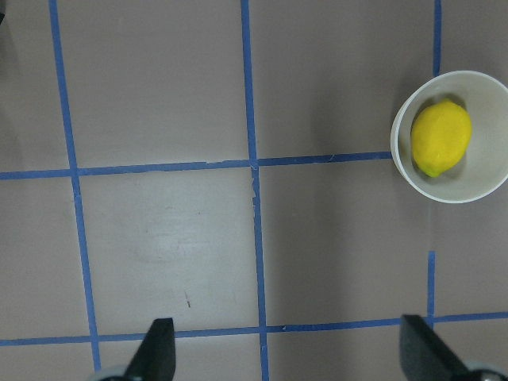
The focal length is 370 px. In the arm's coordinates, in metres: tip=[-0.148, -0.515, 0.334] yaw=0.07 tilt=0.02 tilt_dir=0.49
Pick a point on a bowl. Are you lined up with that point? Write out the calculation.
Bowl: pixel (480, 172)
Where the gripper would land: (262, 208)
Error right in the picture ≈ 0.270 m
Error up in the picture ≈ 0.045 m
Picture right, in the arm's axes = (cos(yaw), sin(yaw)) = (cos(0.07), sin(0.07)) = (0.998, 0.070)
Picture up, in the arm's axes = (-sin(yaw), cos(yaw)) = (-0.070, 0.998)
Move = error right × picture right + error up × picture up = 0.270 × (0.998, 0.070) + 0.045 × (-0.070, 0.998) = (0.266, 0.064) m
New position = tip + move = (-0.148, -0.515) + (0.266, 0.064) = (0.118, -0.451) m
Length of the move = √(0.266² + 0.064²) = 0.274 m
Lined up (within 0.02 m)? 0.274 ≥ 0.02, so no
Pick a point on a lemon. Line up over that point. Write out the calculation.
Lemon: pixel (441, 132)
Where the gripper would land: (262, 208)
Error right in the picture ≈ 0.208 m
Error up in the picture ≈ 0.094 m
Picture right, in the arm's axes = (cos(yaw), sin(yaw)) = (cos(0.07), sin(0.07)) = (0.998, 0.070)
Picture up, in the arm's axes = (-sin(yaw), cos(yaw)) = (-0.070, 0.998)
Move = error right × picture right + error up × picture up = 0.208 × (0.998, 0.070) + 0.094 × (-0.070, 0.998) = (0.201, 0.108) m
New position = tip + move = (-0.148, -0.515) + (0.201, 0.108) = (0.053, -0.407) m
Length of the move = √(0.201² + 0.108²) = 0.228 m
Lined up before moving (within 0.02 m)? 0.228 ≥ 0.02, so no
